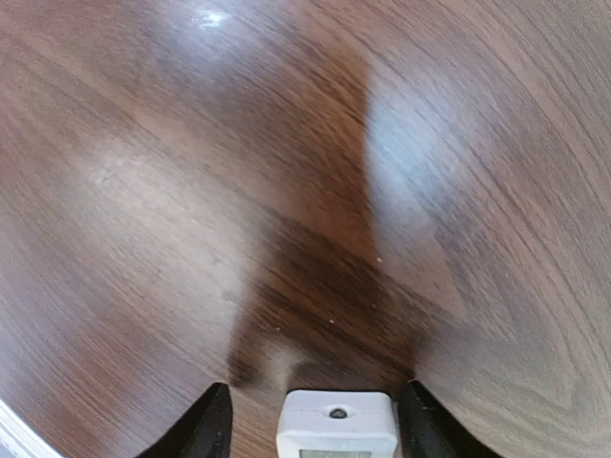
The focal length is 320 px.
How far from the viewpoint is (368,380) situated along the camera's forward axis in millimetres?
93

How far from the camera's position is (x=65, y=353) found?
0.357 feet

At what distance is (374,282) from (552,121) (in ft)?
0.22

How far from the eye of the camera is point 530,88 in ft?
0.21

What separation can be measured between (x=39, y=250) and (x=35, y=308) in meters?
0.03

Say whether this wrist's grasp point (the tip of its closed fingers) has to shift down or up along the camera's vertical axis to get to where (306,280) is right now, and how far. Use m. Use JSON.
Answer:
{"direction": "up", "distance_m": 0.041}

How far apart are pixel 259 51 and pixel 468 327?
0.310 feet

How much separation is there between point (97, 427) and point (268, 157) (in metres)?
0.17

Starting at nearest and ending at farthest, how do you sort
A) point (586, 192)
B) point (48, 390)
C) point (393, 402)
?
point (586, 192), point (393, 402), point (48, 390)

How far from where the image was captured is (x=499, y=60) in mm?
64

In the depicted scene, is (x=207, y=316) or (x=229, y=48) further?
(x=207, y=316)

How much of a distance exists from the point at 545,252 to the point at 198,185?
99 mm

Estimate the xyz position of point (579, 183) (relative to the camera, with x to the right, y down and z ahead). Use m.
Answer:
(0.077, -0.012, 0.070)

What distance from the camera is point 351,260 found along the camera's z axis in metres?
0.08

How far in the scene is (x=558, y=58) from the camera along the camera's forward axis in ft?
0.20

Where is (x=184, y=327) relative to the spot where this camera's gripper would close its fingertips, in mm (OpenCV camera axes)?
(-41, -23, 2)

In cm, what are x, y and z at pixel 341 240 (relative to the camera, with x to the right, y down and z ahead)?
(0.8, 0.3, 8.1)

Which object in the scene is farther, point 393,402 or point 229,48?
point 393,402

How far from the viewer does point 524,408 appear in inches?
3.66

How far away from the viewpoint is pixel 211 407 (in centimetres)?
7.5

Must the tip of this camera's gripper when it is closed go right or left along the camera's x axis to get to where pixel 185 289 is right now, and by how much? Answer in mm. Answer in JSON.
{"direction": "left", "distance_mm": 39}

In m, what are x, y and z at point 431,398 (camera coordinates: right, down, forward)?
(0.034, 0.047, 0.076)

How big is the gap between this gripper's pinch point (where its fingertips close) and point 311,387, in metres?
0.005

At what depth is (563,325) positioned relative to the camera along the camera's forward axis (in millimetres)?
82

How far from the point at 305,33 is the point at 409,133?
0.04 m

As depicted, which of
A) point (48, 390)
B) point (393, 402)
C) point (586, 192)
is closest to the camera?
point (586, 192)
